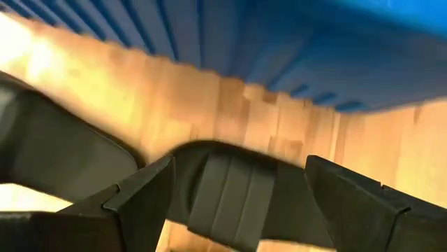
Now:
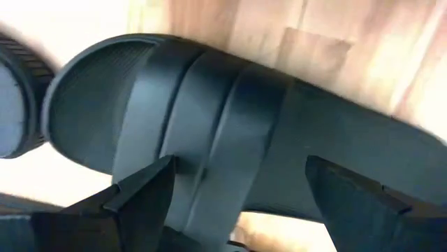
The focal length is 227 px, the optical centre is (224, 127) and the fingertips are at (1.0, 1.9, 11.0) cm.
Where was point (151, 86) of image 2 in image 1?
[215, 165]
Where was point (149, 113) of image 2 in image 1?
[214, 182]
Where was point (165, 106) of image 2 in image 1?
[222, 178]
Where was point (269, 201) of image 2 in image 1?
[279, 233]
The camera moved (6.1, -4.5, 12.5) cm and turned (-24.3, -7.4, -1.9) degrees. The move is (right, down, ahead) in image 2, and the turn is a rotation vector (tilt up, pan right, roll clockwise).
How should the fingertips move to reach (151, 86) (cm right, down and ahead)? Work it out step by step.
In image 1: (215, 165)
Lens distortion: small
Without the rotation = (215, 165) rotated by (24.3, 7.4, 1.9) degrees = (245, 67)
Disparity in x = 245 − 151 = 94 px
Pixels from centre = 245 − 224 = 21 px
Depth = (focal length × move right − pixels from centre × move ahead) / disparity = (227 × 6.1 − 21 × 12.5) / 94 = (1384.7 − 262.5) / 94 = 1122.2 / 94 = 11.9 cm
Right of the camera = (x − centre x) × depth / focal length = (151 − 224) × 11.9 / 227 = -3.8 cm
Down from the camera = (y − centre y) × depth / focal length = (86 − 127) × 11.9 / 227 = -2.1 cm
From the fingertips = (right, down, depth) − fingertips = (-3.8, -2.1, 11.9) − (1.0, 1.9, 11.0) = (-4.8, -4.0, 0.9) cm
Would closing now pinch that exact spot? no
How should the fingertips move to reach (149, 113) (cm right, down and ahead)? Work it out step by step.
In image 1: (214, 182)
Lens distortion: small
Without the rotation = (214, 182) rotated by (24.3, 7.4, 1.9) degrees = (244, 84)
Disparity in x = 244 − 149 = 95 px
Pixels from centre = 244 − 224 = 20 px
Depth = (focal length × move right − pixels from centre × move ahead) / disparity = (227 × 6.1 − 20 × 12.5) / 95 = (1384.7 − 250) / 95 = 1134.7 / 95 = 11.9 cm
Right of the camera = (x − centre x) × depth / focal length = (149 − 224) × 11.9 / 227 = -3.9 cm
Down from the camera = (y − centre y) × depth / focal length = (113 − 127) × 11.9 / 227 = -0.7 cm
From the fingertips = (right, down, depth) − fingertips = (-3.9, -0.7, 11.9) − (1.0, 1.9, 11.0) = (-4.9, -2.6, 0.9) cm
Would closing now pinch that exact spot? no
